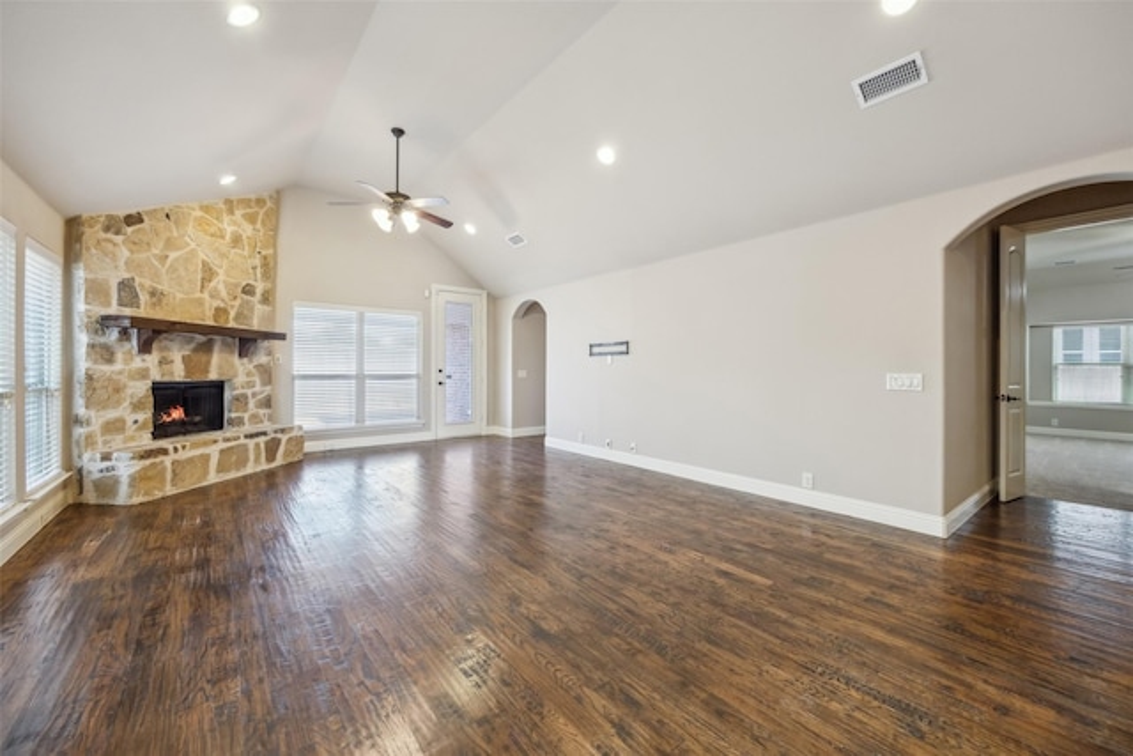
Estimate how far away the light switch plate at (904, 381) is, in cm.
370.9
